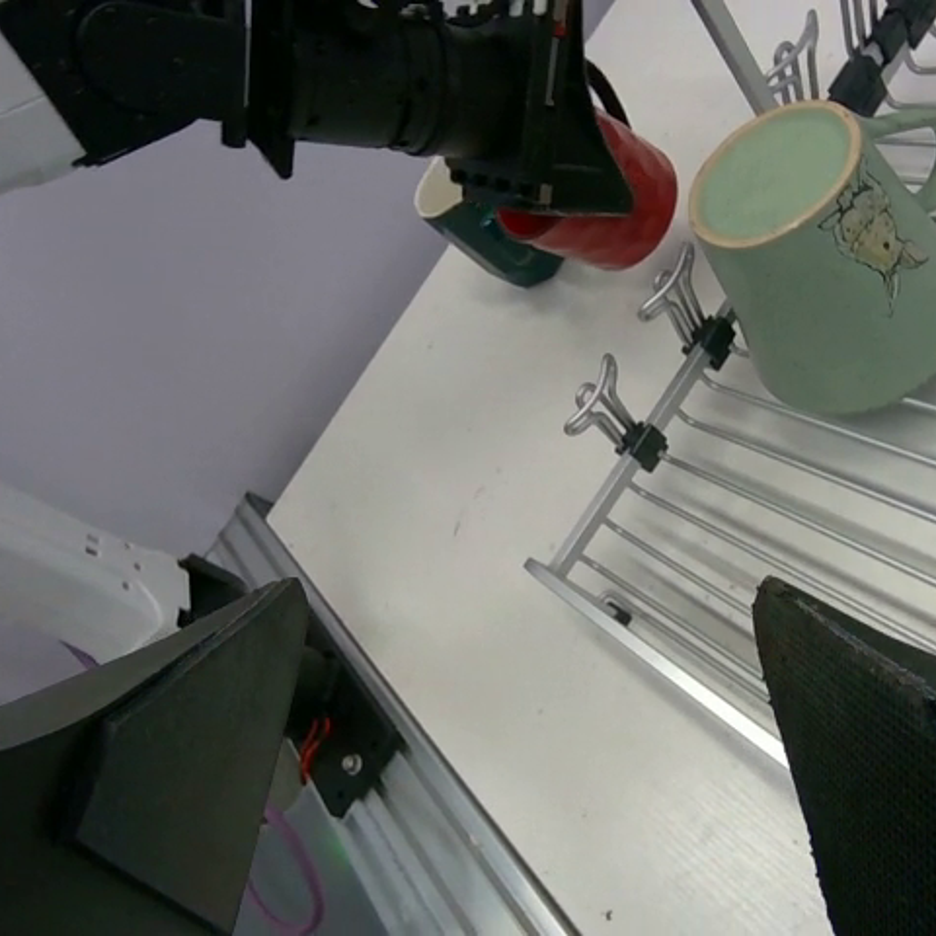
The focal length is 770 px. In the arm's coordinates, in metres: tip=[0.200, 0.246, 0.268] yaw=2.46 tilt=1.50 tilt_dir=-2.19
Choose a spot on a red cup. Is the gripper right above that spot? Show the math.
Red cup: at (605, 242)
Going straight down, the gripper lands at: (913, 797)
Error right in the picture ≈ -0.073 m
Error up in the picture ≈ 0.318 m
Picture right, in the arm's axes = (cos(yaw), sin(yaw)) = (cos(2.46), sin(2.46)) = (-0.777, 0.630)
Picture up, in the arm's axes = (-sin(yaw), cos(yaw)) = (-0.630, -0.777)
Move = error right · picture right + error up · picture up = -0.073 · (-0.777, 0.630) + 0.318 · (-0.630, -0.777) = (-0.144, -0.293) m
New position = tip + move = (0.200, 0.246) + (-0.144, -0.293) = (0.056, -0.047) m
Length of the move = √((-0.144)² + (-0.293)²) = 0.326 m
Lined up (within 0.02 m)? 0.326 ≥ 0.02, so no
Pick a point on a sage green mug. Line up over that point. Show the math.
Sage green mug: at (853, 293)
Going straight down, the gripper lands at: (913, 797)
Error right in the picture ≈ 0.053 m, ignoring height (the point only appears left of the landing spot because of the viewpoint)
Error up in the picture ≈ 0.164 m
Picture right, in the arm's axes = (cos(yaw), sin(yaw)) = (cos(2.46), sin(2.46)) = (-0.777, 0.630)
Picture up, in the arm's axes = (-sin(yaw), cos(yaw)) = (-0.630, -0.777)
Move = error right · picture right + error up · picture up = 0.053 · (-0.777, 0.630) + 0.164 · (-0.630, -0.777) = (-0.145, -0.094) m
New position = tip + move = (0.200, 0.246) + (-0.145, -0.094) = (0.055, 0.152) m
Length of the move = √((-0.145)² + (-0.094)²) = 0.173 m
Lined up before moving (within 0.02 m)? 0.173 ≥ 0.02, so no
